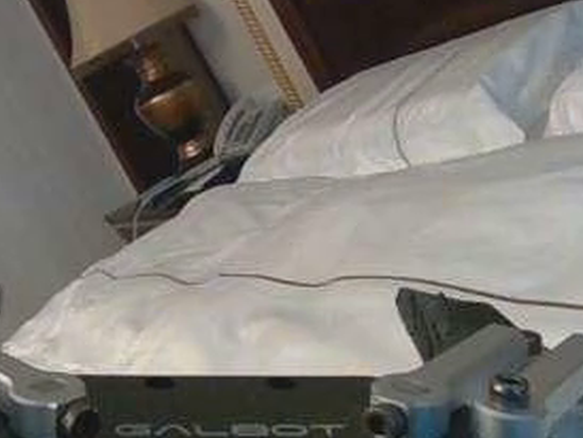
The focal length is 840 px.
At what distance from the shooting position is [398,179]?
102.3 centimetres

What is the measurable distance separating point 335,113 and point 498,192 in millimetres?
920

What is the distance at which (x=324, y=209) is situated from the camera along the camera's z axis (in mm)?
1056

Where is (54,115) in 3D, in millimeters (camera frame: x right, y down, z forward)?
(-1069, -462, 3638)

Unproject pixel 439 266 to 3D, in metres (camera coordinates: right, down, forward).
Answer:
(0.122, 0.038, 0.744)

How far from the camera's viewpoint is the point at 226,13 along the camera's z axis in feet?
8.084

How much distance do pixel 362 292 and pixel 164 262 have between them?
2.011 ft

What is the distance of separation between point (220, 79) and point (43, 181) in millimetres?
1288

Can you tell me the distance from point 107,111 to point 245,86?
1.228m

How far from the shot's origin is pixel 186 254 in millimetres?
1331

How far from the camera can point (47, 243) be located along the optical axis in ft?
11.828

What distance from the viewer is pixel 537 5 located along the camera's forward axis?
1596 mm

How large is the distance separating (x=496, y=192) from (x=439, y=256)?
4.03 inches

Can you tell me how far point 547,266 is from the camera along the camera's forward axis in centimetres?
66.1

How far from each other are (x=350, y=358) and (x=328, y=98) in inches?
49.37

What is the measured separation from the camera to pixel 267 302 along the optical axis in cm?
91.9

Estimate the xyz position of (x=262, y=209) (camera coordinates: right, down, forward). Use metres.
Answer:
(-0.049, -0.017, 1.347)

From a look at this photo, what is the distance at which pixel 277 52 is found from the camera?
7.796ft
